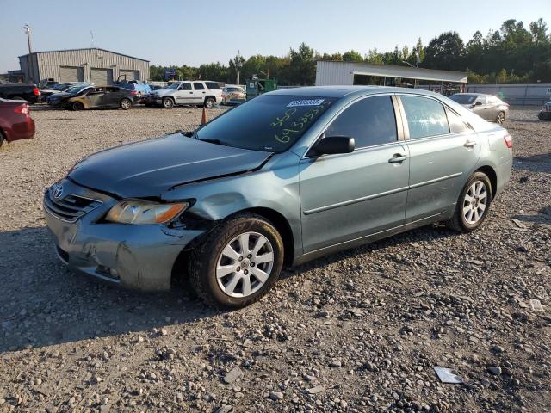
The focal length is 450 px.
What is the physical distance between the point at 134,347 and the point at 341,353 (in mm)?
1364

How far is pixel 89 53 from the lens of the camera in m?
57.2

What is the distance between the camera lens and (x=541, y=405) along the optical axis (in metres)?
2.55

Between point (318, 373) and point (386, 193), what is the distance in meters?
1.97

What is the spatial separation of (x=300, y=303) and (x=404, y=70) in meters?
46.2

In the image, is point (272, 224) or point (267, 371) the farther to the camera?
point (272, 224)

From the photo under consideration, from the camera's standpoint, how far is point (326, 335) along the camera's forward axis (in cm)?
320

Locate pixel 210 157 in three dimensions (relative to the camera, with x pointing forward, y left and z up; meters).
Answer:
(3.63, 0.52, 0.40)

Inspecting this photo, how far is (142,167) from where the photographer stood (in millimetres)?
3451

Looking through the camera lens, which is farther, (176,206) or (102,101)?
(102,101)

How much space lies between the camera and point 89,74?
57.4 m

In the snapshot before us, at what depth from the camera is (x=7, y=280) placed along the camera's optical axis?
12.5 feet

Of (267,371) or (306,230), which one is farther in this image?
(306,230)

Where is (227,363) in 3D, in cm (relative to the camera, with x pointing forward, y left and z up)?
(286, 30, -99)

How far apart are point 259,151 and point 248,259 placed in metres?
0.93

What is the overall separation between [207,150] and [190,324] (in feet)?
4.78

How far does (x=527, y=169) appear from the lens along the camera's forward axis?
9586 mm

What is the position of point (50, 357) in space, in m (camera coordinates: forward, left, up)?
(2.86, 1.42, -0.95)

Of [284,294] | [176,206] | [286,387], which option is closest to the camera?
[286,387]

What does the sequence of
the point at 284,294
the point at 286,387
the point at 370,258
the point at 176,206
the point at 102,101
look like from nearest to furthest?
the point at 286,387
the point at 176,206
the point at 284,294
the point at 370,258
the point at 102,101

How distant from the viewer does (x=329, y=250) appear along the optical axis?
3.95m

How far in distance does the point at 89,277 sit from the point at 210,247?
929mm

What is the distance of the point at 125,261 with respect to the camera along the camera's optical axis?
310 cm
